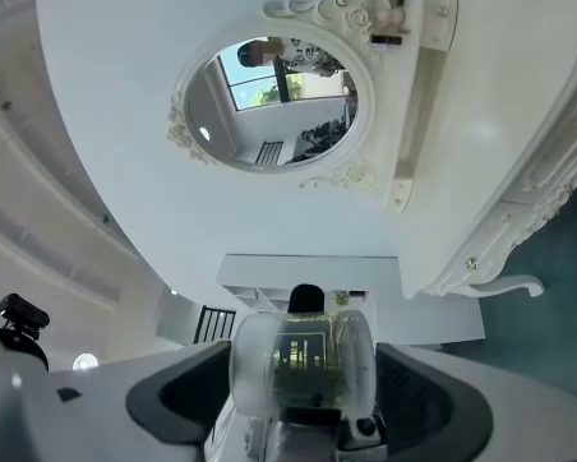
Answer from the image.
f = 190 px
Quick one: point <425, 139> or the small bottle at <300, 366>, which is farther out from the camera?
point <425, 139>
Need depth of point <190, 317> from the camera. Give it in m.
4.001 metres
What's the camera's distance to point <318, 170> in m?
0.720 metres
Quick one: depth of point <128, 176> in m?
0.913 metres
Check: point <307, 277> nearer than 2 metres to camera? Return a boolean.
true
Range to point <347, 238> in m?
1.110 metres
